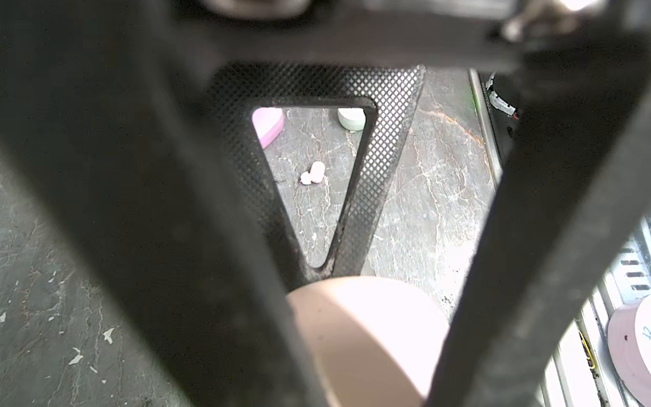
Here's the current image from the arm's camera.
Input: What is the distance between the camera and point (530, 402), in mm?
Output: 40 mm
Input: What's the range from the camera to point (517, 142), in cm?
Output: 3.8 cm
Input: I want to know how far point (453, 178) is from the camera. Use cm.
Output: 36.9 cm
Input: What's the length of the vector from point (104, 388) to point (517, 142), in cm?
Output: 36.4 cm
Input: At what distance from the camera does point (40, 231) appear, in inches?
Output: 14.8 in
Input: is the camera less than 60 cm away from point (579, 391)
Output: yes
